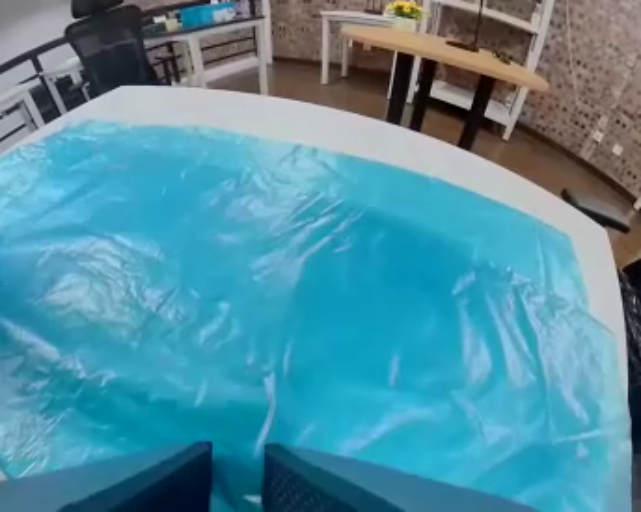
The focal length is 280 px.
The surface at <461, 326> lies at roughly 150 mm from the camera.
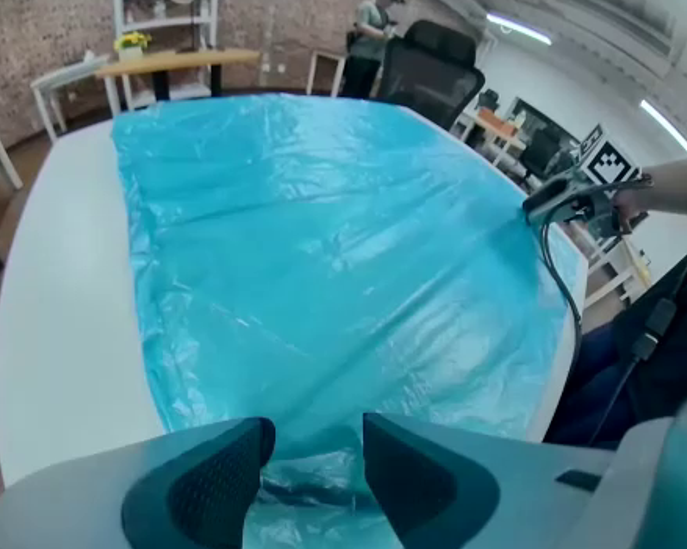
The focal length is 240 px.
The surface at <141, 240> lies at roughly 138 mm from the camera.
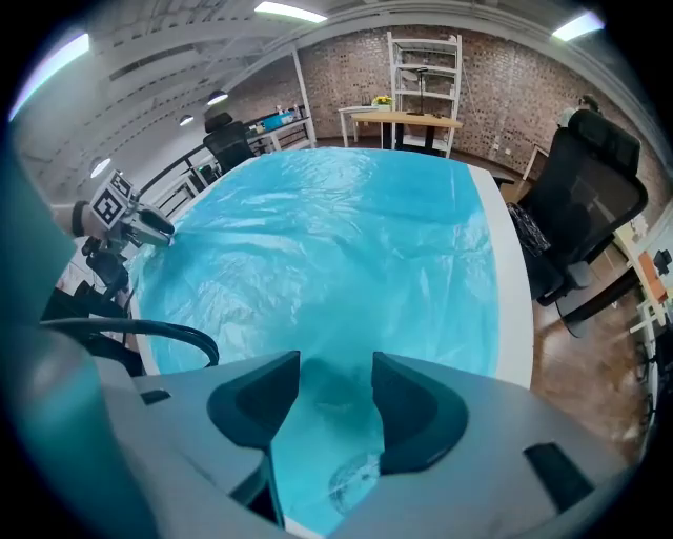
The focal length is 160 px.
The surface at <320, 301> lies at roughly 138 mm from the camera.
